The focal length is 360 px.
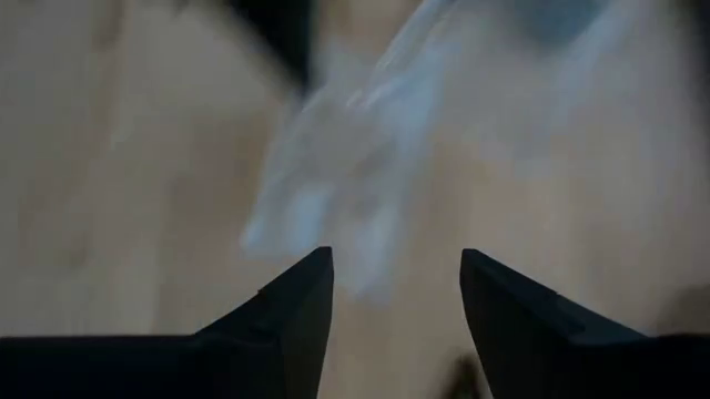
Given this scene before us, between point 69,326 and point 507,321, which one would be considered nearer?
point 507,321

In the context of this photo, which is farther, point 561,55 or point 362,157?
point 561,55

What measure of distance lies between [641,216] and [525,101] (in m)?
0.137

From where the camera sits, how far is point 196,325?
22.7cm

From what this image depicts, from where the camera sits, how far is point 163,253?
233 millimetres

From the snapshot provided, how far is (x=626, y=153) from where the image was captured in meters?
0.311

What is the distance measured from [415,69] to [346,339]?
214 mm

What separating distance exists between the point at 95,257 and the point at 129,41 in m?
0.156

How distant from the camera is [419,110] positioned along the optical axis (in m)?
0.286

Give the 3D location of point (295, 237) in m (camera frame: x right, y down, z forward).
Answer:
(-0.043, 0.025, 0.249)

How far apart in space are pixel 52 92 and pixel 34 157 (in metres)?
0.047

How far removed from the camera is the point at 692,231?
1.002 feet

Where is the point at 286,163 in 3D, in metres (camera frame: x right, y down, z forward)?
(-0.051, -0.027, 0.259)

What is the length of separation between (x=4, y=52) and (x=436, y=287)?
33.9 centimetres

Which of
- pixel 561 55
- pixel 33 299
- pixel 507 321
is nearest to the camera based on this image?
pixel 507 321

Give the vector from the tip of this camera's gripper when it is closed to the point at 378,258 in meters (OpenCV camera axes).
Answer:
(0.004, 0.022, 0.147)

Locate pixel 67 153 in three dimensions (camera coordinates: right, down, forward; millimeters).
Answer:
(-193, -32, 237)

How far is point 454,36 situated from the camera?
12.10 inches

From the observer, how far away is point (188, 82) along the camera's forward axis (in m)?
0.260

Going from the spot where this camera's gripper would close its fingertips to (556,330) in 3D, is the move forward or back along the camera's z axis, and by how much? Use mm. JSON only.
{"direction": "back", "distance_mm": 49}

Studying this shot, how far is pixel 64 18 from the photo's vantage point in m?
0.256

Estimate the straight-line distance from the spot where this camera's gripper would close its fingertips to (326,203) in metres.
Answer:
0.153

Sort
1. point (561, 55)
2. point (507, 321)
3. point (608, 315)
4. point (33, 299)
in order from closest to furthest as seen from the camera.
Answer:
point (507, 321)
point (33, 299)
point (608, 315)
point (561, 55)

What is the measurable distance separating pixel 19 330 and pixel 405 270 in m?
0.240

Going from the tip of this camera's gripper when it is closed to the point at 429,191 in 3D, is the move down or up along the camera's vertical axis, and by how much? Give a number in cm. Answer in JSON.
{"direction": "up", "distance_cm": 2.6}

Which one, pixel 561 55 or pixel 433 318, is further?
pixel 561 55

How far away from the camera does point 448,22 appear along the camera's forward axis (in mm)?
309
